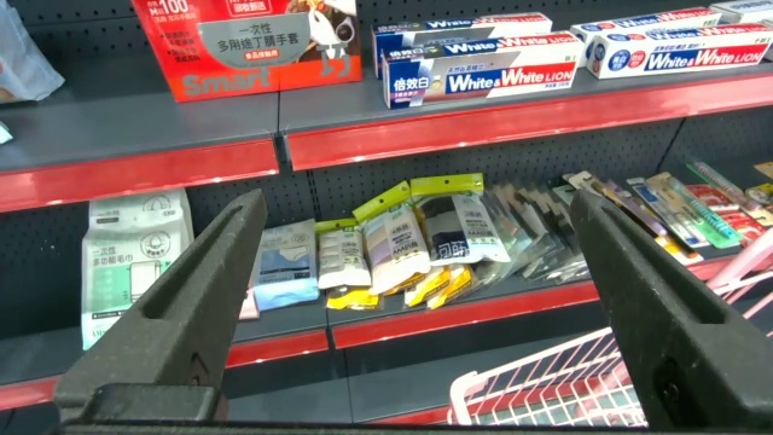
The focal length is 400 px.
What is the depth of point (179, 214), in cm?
76.0
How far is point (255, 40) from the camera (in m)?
0.47
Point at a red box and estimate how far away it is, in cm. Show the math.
Position in the image: (237, 47)
Opposite edges: (153, 51), (359, 51)
Size in the image = 359 - 153 = 206 px
Actual size ≈ 23.5 cm
Depth = focal length × actual size / size in the image = 400 × 23.5 / 206 = 45.6 cm
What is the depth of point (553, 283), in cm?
75.1
